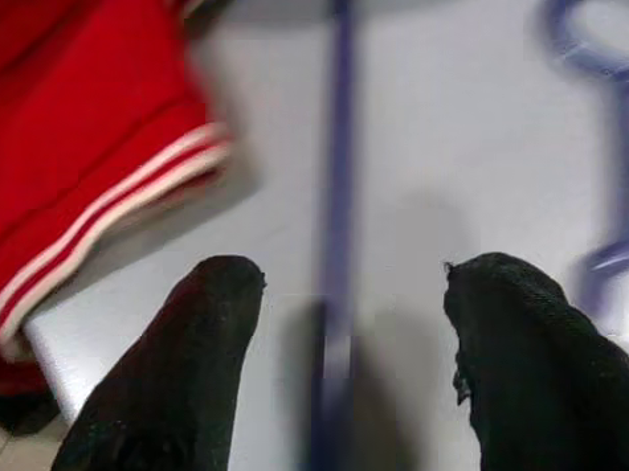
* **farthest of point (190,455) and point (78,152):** point (78,152)
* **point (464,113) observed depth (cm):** 15.0
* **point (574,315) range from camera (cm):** 7.5
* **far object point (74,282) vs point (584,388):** point (74,282)
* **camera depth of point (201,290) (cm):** 8.7
